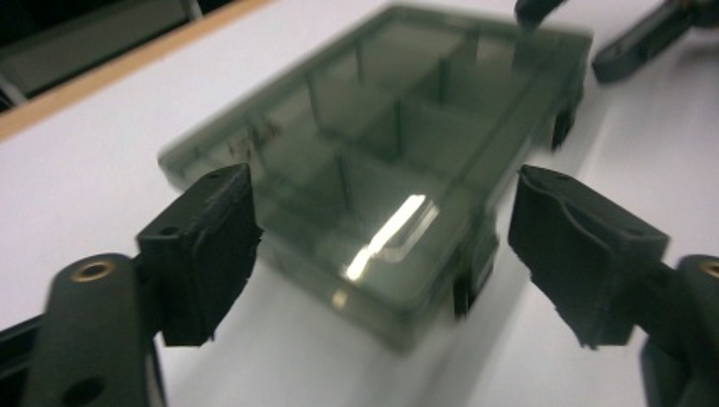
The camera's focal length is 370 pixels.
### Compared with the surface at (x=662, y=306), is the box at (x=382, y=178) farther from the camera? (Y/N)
Y

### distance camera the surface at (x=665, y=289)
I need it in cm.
6.5

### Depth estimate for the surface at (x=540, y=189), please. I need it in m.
0.089

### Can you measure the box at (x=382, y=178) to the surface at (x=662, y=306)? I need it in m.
0.103

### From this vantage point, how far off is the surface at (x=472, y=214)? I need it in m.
0.127

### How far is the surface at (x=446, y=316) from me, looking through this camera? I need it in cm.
14.9

